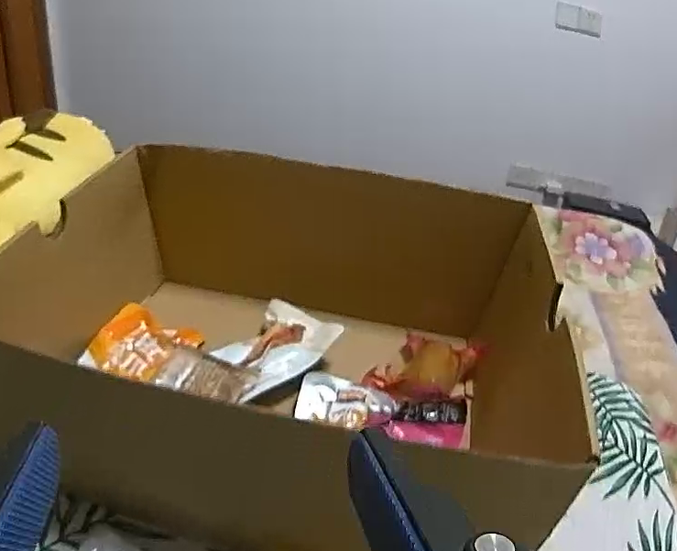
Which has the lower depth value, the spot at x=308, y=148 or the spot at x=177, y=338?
the spot at x=177, y=338
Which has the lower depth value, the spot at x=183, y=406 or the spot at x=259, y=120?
the spot at x=183, y=406
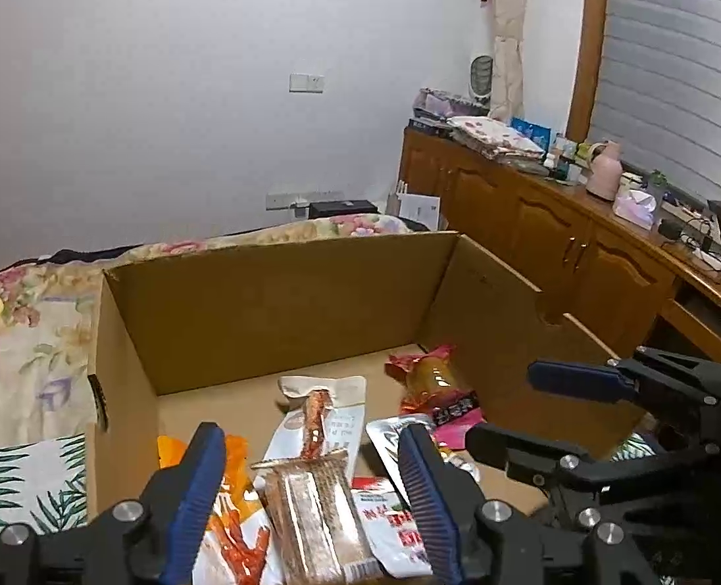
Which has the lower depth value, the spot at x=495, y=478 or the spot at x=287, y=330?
the spot at x=495, y=478
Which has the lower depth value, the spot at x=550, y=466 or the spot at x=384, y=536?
the spot at x=550, y=466
